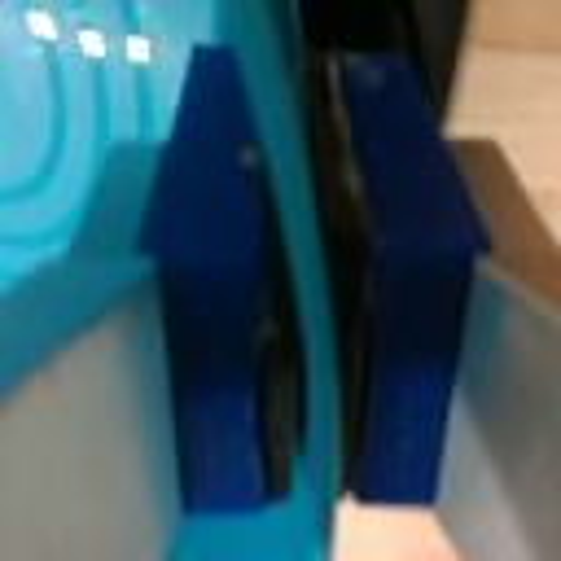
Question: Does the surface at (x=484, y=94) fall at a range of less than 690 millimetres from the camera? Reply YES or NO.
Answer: YES.

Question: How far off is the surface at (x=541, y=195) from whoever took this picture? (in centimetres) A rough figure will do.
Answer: 42 centimetres.

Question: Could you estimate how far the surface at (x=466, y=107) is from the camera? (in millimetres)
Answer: 402 millimetres.

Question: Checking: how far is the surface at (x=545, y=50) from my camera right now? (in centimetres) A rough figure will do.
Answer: 38 centimetres.

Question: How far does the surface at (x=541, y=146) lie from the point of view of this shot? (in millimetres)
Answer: 407 millimetres.

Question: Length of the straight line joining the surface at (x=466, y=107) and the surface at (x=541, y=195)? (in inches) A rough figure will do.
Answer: 3 inches.

